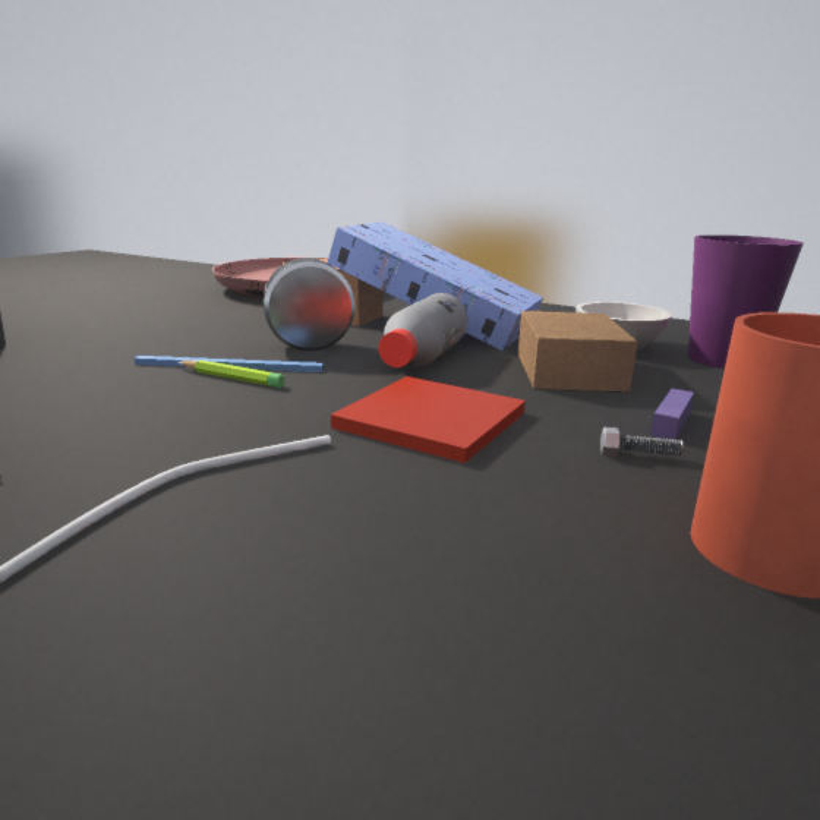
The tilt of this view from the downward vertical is 69°.
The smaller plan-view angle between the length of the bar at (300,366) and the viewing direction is 87°.
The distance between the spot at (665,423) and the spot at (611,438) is 56 mm.
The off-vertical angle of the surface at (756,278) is 7°.
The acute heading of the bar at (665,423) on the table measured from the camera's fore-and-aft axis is 31°.
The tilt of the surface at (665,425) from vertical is 0°.
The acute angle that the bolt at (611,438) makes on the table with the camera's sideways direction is 10°.
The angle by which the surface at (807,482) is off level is 90°.
